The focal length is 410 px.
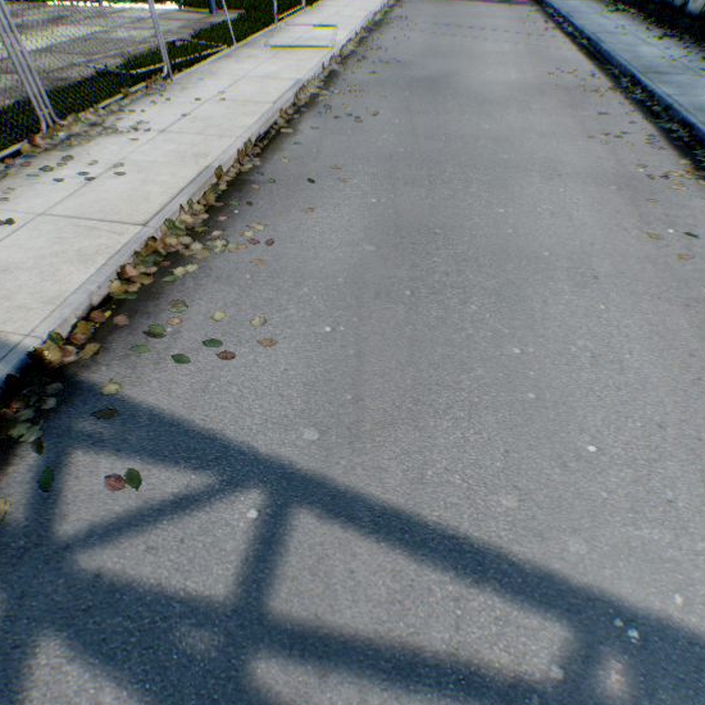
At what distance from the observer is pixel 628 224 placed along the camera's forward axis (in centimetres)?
531

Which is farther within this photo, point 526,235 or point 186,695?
point 526,235

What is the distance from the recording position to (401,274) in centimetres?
445

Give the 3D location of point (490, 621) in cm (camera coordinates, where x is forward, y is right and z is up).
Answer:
(225, 74, -145)

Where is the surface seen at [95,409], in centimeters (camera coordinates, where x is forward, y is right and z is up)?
(313, -199, -44)

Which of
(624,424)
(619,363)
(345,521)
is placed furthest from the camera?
(619,363)

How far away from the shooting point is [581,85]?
10030 mm

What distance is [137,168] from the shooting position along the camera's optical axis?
18.9 feet

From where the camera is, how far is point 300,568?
2.40 meters

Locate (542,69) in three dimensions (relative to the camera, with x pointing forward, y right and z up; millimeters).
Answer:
(11075, 5081, 7570)

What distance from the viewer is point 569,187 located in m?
6.04

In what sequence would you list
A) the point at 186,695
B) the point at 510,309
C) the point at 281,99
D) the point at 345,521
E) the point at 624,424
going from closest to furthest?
1. the point at 186,695
2. the point at 345,521
3. the point at 624,424
4. the point at 510,309
5. the point at 281,99

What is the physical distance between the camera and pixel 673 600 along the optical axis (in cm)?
235

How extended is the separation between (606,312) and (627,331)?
28cm

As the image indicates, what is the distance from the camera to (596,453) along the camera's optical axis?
2.99 meters

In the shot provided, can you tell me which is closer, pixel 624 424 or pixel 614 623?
pixel 614 623

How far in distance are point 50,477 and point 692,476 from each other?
14.4 ft

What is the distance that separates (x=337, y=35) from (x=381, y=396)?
47.5 ft

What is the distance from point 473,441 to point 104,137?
7352mm

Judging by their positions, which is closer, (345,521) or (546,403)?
(345,521)

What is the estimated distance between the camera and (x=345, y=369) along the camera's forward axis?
11.4ft

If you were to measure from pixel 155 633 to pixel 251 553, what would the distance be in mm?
602

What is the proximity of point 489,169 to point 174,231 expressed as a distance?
475 centimetres
